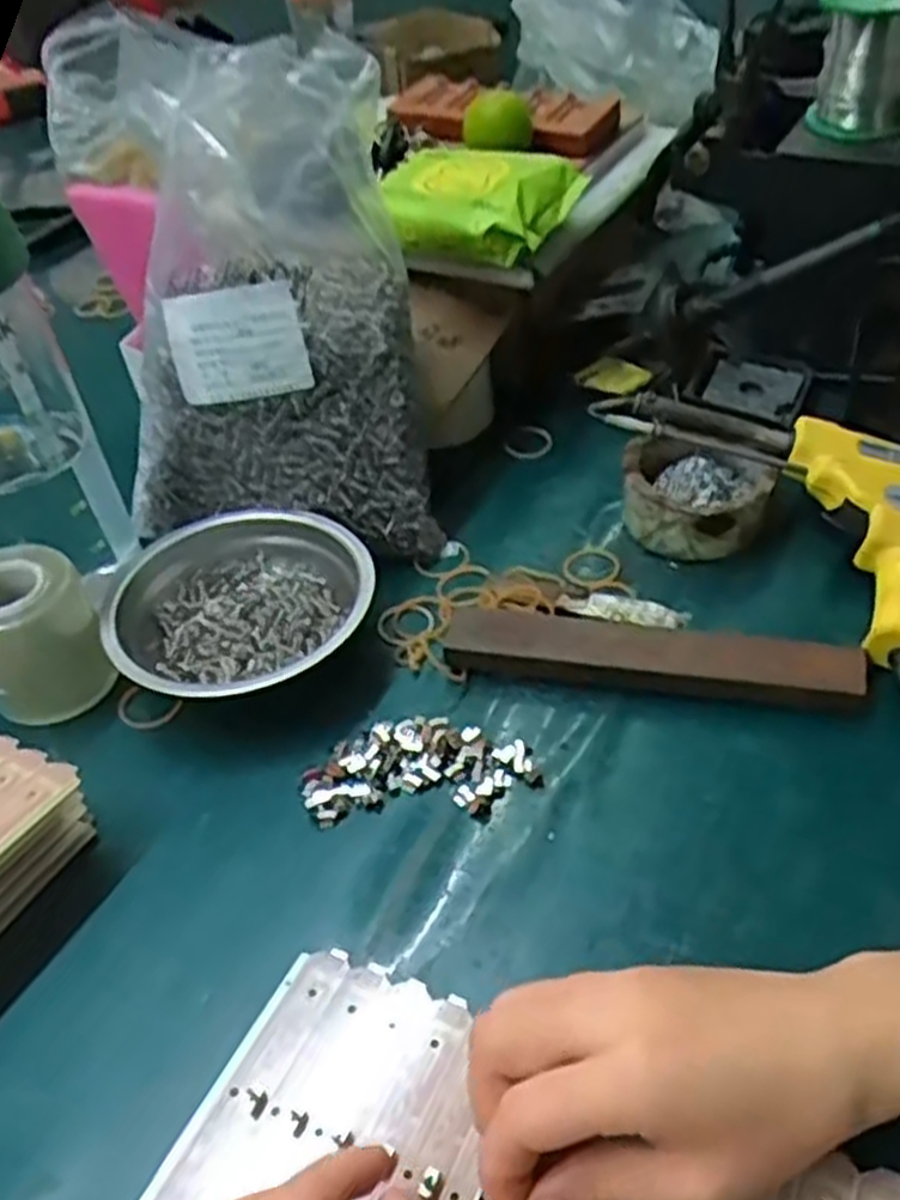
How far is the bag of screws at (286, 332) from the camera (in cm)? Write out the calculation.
Edges: (330, 34), (303, 510)
Actual span ≈ 24.8 cm
Span in the image = sqrt((330 - 303)^2 + (510 - 34)^2) = 477 px
Focal length ≈ 960 px
Depth = focal length * actual span / span in the image = 960 * 24.8 / 477 = 49.9 cm
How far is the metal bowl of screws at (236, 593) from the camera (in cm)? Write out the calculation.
Edges: (103, 648), (372, 559)
Actual span ≈ 14.4 cm
Span in the image = sqrt((372 - 103)^2 + (648 - 559)^2) = 283 px
Depth = focal length * actual span / span in the image = 960 * 14.4 / 283 = 48.8 cm
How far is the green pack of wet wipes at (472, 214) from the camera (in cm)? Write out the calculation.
Edges: (379, 181), (580, 195)
Actual span ≈ 12.2 cm
Span in the image = sqrt((580 - 379)^2 + (195 - 181)^2) = 201 px
Depth = focal length * actual span / span in the image = 960 * 12.2 / 201 = 58.3 cm
